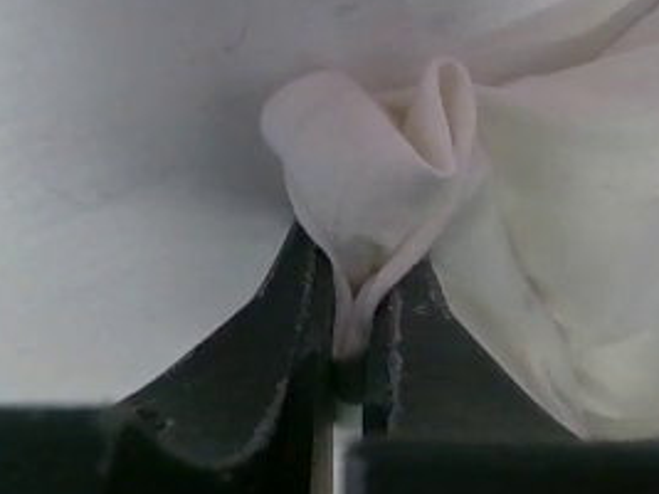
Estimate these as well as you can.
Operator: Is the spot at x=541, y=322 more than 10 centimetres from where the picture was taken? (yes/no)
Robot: Yes
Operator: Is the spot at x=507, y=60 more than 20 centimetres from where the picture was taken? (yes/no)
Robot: No
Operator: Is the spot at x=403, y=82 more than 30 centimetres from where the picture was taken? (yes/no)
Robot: No
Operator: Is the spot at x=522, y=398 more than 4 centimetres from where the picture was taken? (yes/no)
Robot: Yes
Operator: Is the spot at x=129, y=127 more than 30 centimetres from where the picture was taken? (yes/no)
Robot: No
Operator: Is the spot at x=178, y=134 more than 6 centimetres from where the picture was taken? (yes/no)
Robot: Yes
